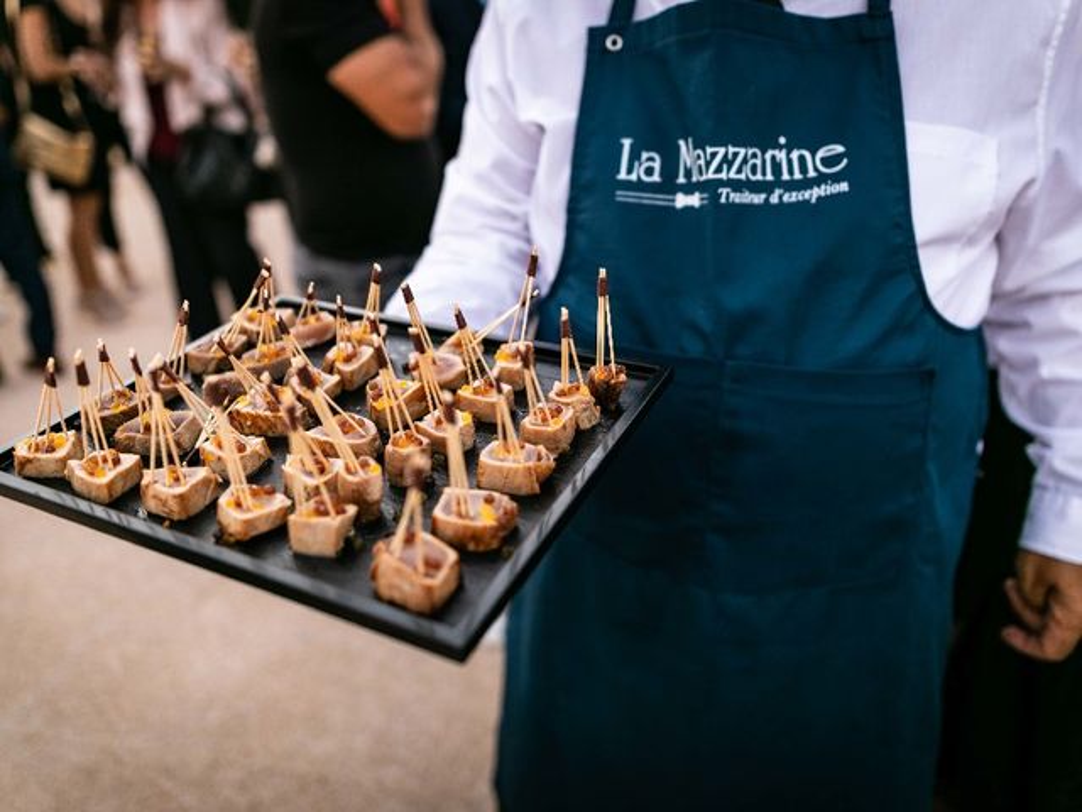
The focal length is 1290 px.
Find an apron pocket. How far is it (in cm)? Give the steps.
Location: (819, 476)
Endpoints: (748, 592), (881, 371)
Size in the image = √((881 − 748)² + (592 − 371)²) = 258 px
Real size ≈ 19.8 cm
Depth = focal length × real size ÷ size in the image = 1290 × 19.8 ÷ 258 = 99.0 cm
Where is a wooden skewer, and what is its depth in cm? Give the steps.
Location: (455, 459)
Endpoints: (447, 395), (464, 515)
Size in the image = √((464 − 447)² + (515 − 395)²) = 121 px
Real size ≈ 7.7 cm
Depth = focal length × real size ÷ size in the image = 1290 × 7.7 ÷ 121 = 82.1 cm
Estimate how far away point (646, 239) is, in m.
0.97
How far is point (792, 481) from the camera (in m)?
0.99
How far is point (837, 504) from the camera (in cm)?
99.8
